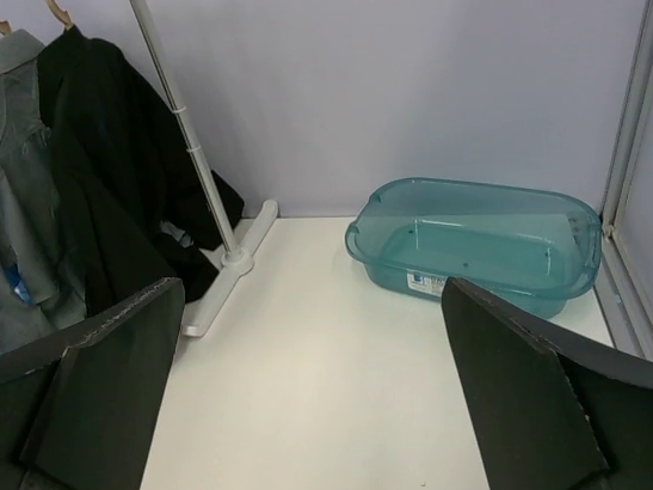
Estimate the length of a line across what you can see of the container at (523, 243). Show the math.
Real span ≈ 36.6 cm
Opposite edges: (352, 222), (598, 263)
Span in the image = √((598 − 352)² + (263 − 222)²) = 249 px
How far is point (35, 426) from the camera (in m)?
0.072
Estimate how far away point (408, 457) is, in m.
0.544
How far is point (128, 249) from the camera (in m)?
0.614
